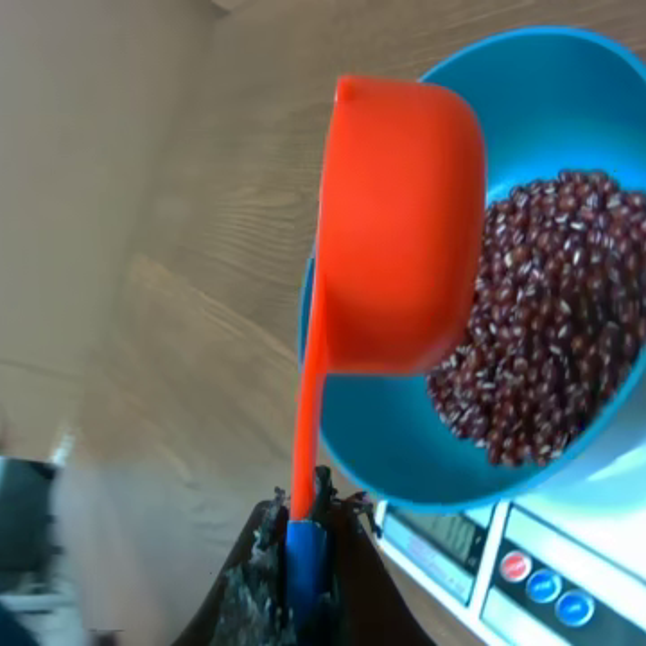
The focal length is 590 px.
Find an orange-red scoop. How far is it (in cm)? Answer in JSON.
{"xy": [404, 164], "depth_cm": 10.1}
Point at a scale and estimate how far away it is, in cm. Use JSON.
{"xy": [575, 566], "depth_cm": 22.0}
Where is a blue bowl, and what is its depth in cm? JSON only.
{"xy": [564, 96], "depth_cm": 21.4}
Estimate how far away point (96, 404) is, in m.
0.86
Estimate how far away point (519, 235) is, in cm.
24.7
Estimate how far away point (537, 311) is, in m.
0.22
